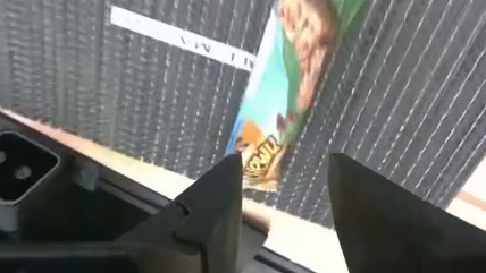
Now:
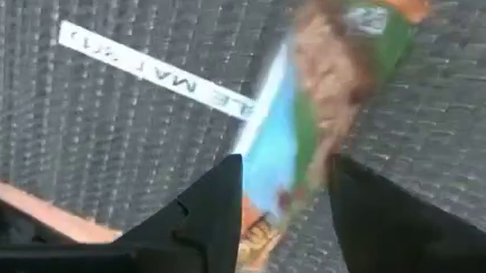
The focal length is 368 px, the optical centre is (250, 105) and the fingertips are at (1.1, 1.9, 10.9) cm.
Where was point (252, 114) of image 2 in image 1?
[253, 66]
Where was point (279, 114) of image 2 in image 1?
[272, 62]
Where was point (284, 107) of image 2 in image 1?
[273, 55]
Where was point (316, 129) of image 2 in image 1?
[299, 68]
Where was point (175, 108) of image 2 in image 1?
[197, 65]
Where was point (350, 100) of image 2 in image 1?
[320, 44]
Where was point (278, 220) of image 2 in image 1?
[279, 140]
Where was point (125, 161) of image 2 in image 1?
[163, 110]
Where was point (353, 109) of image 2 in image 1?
[323, 50]
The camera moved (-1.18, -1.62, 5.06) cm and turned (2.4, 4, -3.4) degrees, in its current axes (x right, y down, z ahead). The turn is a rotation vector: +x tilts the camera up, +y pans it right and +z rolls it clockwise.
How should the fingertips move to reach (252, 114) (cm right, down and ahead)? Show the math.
Same point in image 1: (253, 66)
Lens distortion: small
Corrected for the turn = (253, 66) rotated by (-2.4, -4, 3.4) degrees = (229, 81)
Shift in y = 81 − 114 = -33 px
Pixels from centre = 81 − 105 = -24 px
Depth = (focal length × move down − pixels from centre × move ahead) ÷ shift = (368 × (-1.62) − (-24) × 5.06) ÷ (-33) = (-596.16 − (-121.44)) ÷ (-33) = -474.72 ÷ (-33) = 14.4 cm
Right of the camera = (x − centre x) × depth ÷ focal length = (252 − 250) × 14.4 ÷ 368 = 0.1 cm
Down from the camera = (y − centre y) × depth ÷ focal length = (114 − 105) × 14.4 ÷ 368 = 0.4 cm
Offset = (right, down, depth) − fingertips = (0.1, 0.4, 14.4) − (1.1, 1.9, 10.9) = (-1.0, -1.5, 3.5) cm
Between the fingers? no
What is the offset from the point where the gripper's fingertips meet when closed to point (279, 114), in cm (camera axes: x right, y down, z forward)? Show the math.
Same point in image 1: (272, 62)
Lens distortion: small
Corrected for the turn = (272, 62) rotated by (-2.4, -4, 3.4) degrees = (248, 78)
Shift in y = 78 − 114 = -36 px
Pixels from centre = 78 − 105 = -27 px
Depth = (focal length × move down − pixels from centre × move ahead) ÷ shift = (368 × (-1.62) − (-27) × 5.06) ÷ (-36) = (-596.16 − (-136.62)) ÷ (-36) = -459.54 ÷ (-36) = 12.8 cm
Right of the camera = (x − centre x) × depth ÷ focal length = (279 − 250) × 12.8 ÷ 368 = 1.0 cm
Down from the camera = (y − centre y) × depth ÷ focal length = (114 − 105) × 12.8 ÷ 368 = 0.3 cm
Offset = (right, down, depth) − fingertips = (1.0, 0.3, 12.8) − (1.1, 1.9, 10.9) = (-0.1, -1.6, 1.9) cm
Between the fingers? no
